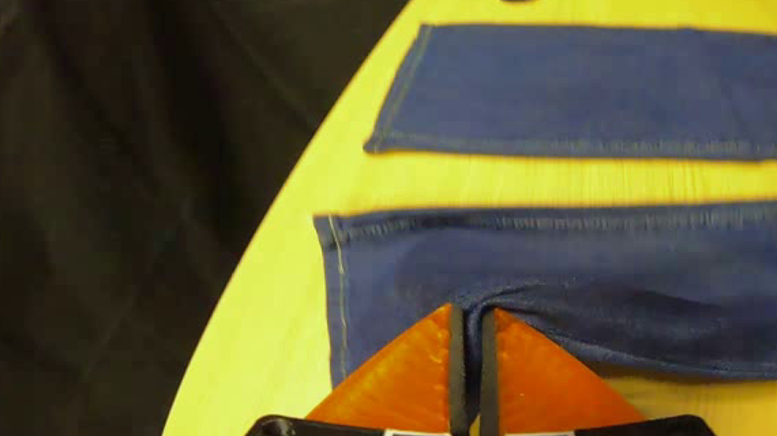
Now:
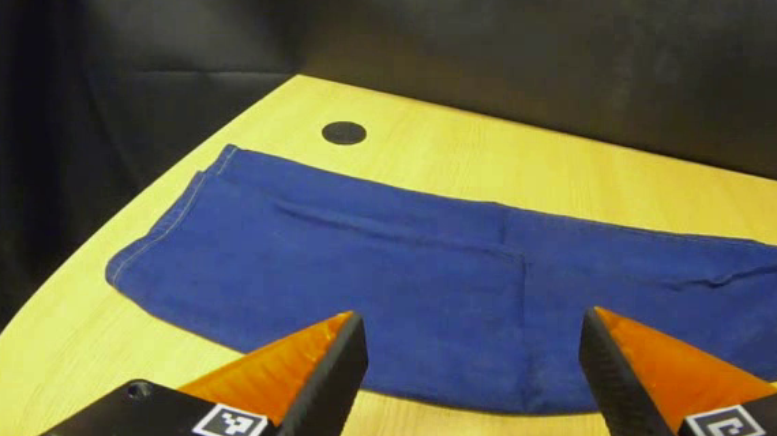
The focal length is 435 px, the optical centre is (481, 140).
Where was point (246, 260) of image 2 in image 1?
[488, 107]
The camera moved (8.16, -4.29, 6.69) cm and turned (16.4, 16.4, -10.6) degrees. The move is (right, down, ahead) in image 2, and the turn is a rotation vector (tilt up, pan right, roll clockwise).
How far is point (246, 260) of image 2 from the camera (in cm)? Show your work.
Match in image 1: (488, 107)
Lens distortion: too large to triangulate
Depth by eye ≈ 30.1 cm
